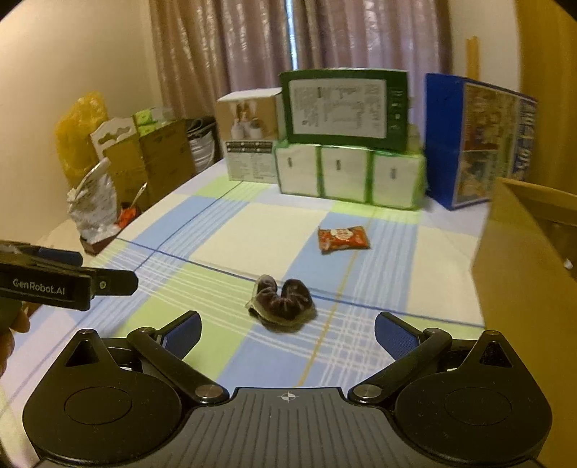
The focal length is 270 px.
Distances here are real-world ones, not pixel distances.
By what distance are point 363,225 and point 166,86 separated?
184.4 cm

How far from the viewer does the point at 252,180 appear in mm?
548

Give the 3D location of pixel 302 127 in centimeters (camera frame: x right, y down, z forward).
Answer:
(2.5, -19.8, 41.0)

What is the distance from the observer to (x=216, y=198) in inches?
20.16

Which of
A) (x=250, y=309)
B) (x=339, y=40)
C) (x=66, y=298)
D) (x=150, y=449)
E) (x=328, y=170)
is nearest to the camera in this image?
(x=150, y=449)

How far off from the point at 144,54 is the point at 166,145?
1.060 metres

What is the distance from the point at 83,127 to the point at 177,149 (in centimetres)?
58.5

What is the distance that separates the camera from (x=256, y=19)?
1.073 m

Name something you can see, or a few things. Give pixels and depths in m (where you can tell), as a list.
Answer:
- red snack packet [342, 238]: 0.343 m
- open cardboard box [523, 273]

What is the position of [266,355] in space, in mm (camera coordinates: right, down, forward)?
(-19, 98, 237)

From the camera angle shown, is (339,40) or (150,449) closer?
(150,449)

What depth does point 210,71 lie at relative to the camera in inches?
52.10

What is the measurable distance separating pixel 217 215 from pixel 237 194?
0.258 feet

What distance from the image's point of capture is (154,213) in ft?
1.621

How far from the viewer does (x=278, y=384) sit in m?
0.212

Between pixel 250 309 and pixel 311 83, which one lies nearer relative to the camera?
pixel 250 309

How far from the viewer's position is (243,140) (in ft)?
1.634

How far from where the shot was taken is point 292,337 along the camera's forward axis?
0.826 ft
